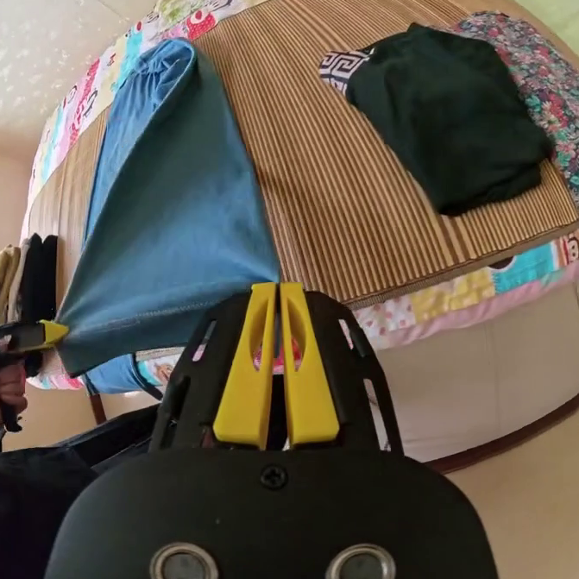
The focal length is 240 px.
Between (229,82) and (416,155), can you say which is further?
(229,82)

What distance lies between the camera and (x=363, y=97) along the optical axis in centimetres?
24.8

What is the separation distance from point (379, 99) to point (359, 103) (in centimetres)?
3.4

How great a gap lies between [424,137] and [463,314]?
20.8cm

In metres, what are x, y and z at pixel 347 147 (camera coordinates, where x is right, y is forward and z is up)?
(0.077, 0.281, 0.185)

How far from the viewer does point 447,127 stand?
0.678ft

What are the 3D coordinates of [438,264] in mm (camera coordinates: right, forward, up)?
(168, 243, 28)

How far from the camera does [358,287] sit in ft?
0.889

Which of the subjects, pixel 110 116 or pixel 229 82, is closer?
pixel 229 82

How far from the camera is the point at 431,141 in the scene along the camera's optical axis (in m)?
0.216

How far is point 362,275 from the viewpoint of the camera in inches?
10.62

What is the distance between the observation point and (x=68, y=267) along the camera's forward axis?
1.654 ft

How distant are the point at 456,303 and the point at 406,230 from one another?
10.2 cm

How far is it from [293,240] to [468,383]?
36.14 inches

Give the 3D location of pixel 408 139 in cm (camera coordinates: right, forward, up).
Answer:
(13.7, 22.6, 16.9)

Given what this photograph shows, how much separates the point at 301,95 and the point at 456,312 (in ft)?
1.217

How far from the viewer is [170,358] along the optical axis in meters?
0.353

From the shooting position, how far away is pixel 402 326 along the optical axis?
26.5 centimetres

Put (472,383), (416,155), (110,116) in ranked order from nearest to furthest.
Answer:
(416,155), (110,116), (472,383)

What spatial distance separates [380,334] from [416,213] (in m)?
0.147

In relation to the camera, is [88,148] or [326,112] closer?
[326,112]

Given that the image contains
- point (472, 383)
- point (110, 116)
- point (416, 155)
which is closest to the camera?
point (416, 155)

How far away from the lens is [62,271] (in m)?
0.518
